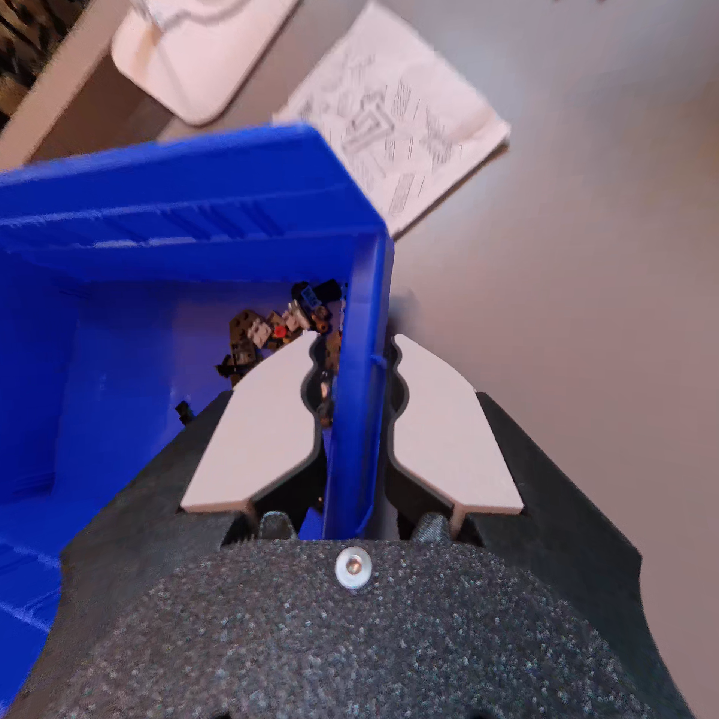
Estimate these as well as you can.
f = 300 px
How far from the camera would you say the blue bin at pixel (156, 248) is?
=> 18.5 cm
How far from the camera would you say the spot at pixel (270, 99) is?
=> 23.1 cm
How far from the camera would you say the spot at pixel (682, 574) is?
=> 13.6 cm
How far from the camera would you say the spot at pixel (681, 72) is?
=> 15.5 cm
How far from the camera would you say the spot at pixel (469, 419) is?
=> 8.3 cm
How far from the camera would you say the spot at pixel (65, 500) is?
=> 24.2 cm
